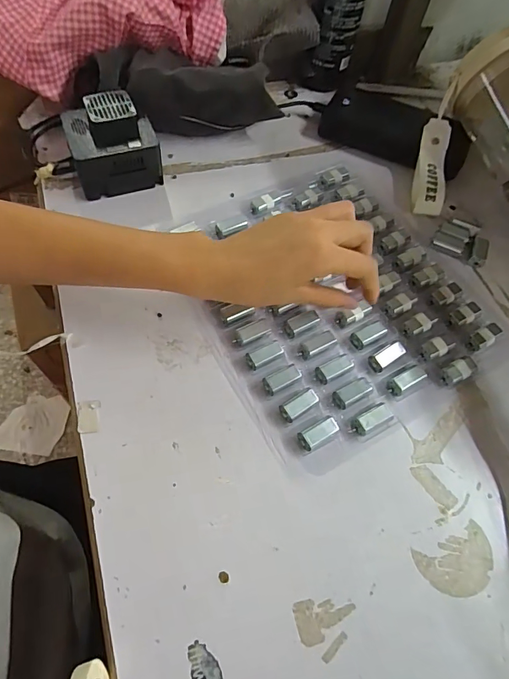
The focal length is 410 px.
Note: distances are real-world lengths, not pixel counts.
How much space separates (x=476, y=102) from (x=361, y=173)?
0.401 ft

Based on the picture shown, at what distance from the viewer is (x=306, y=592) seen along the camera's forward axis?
25.4 centimetres

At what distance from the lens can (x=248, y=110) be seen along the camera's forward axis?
1.418 feet

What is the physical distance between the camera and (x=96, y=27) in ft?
1.29

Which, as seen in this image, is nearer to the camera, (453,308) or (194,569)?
(194,569)

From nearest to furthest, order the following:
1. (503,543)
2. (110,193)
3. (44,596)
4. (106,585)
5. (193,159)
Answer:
(106,585)
(503,543)
(44,596)
(110,193)
(193,159)

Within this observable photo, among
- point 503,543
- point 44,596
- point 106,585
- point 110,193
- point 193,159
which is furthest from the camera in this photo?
point 193,159

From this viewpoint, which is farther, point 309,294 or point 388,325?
point 388,325

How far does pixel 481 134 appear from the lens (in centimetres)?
44.2

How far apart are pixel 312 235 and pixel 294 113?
278 millimetres

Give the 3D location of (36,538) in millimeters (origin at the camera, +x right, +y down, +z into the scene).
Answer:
(-183, 166, 326)

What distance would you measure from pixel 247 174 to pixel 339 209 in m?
0.16

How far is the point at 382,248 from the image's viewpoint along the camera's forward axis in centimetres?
39.5

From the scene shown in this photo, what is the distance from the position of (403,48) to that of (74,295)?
48.0 centimetres

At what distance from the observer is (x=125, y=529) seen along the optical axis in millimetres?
261

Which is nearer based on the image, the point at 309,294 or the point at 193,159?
the point at 309,294

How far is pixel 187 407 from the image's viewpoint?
0.31 m

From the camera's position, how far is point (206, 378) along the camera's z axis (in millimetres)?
320

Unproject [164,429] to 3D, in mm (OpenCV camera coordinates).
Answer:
(-66, 66, 296)

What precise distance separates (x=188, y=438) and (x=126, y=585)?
99 mm

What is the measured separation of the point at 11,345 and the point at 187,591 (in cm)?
108.0

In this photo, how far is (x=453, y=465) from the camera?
0.31m

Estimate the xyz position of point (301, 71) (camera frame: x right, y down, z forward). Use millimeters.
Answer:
(54, -315, 511)
